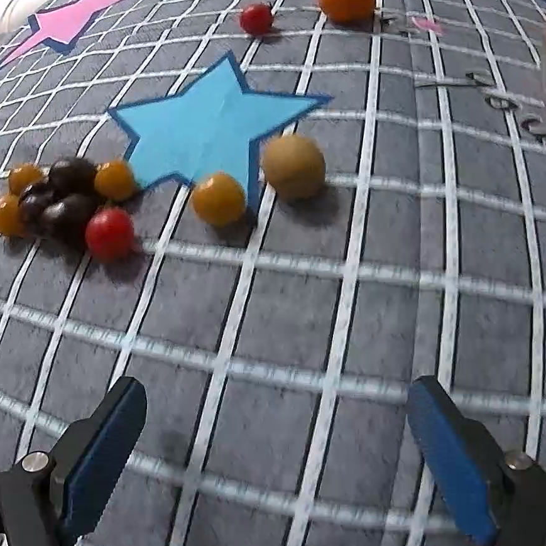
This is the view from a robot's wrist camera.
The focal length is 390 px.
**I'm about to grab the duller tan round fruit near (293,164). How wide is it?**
24 millimeters.

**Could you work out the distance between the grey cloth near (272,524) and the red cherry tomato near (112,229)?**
126 millimeters.

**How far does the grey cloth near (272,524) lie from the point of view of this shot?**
107 millimeters.

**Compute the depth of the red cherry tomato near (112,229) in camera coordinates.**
148 millimeters.

